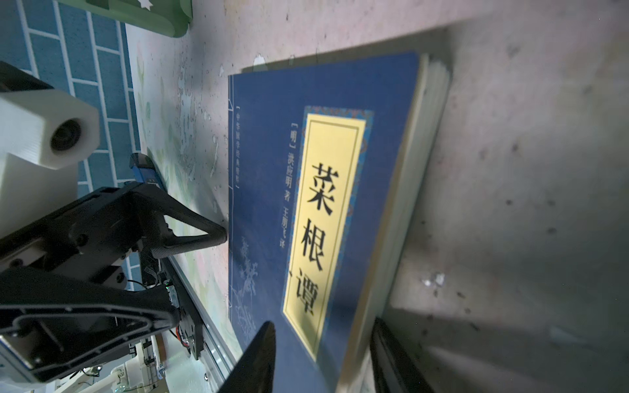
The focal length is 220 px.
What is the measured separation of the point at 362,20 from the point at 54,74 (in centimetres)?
61.9

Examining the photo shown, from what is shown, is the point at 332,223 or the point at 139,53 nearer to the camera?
the point at 332,223

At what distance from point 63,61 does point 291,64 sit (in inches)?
22.68

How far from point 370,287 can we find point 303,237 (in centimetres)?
3.5

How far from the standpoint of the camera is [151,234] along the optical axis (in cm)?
17.7

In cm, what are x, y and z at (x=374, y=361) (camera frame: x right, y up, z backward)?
(2.0, -5.2, -7.9)

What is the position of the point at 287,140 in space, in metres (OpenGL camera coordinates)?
(-0.014, 0.028, -0.101)

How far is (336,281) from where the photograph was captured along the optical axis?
8.5 cm

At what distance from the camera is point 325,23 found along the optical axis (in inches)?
3.69

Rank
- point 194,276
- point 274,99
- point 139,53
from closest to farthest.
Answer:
point 274,99, point 194,276, point 139,53

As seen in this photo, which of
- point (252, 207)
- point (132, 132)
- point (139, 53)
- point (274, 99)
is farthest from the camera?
point (132, 132)

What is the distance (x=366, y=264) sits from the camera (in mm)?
75

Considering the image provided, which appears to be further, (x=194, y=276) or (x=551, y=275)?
(x=194, y=276)

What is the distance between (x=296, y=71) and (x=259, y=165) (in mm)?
50

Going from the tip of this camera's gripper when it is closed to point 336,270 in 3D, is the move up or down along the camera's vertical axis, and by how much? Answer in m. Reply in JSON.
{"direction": "up", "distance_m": 0.027}

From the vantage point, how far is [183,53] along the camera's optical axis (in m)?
0.216

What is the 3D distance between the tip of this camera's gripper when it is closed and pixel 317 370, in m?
0.019

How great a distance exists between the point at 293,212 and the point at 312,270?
0.084 ft

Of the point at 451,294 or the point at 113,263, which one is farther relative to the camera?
the point at 113,263

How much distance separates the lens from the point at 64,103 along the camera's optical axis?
10.7 centimetres

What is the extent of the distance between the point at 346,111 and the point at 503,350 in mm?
83

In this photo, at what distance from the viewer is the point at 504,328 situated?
64 mm

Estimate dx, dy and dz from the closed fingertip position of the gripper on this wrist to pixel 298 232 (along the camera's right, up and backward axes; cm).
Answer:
(-0.9, 3.9, -0.6)

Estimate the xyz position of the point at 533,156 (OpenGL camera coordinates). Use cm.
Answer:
(5.3, 1.2, -5.5)

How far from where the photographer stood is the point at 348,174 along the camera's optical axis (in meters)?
0.077

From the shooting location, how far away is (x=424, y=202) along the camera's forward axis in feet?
0.247

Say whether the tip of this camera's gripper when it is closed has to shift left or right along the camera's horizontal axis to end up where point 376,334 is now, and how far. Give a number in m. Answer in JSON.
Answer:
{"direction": "right", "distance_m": 0.022}
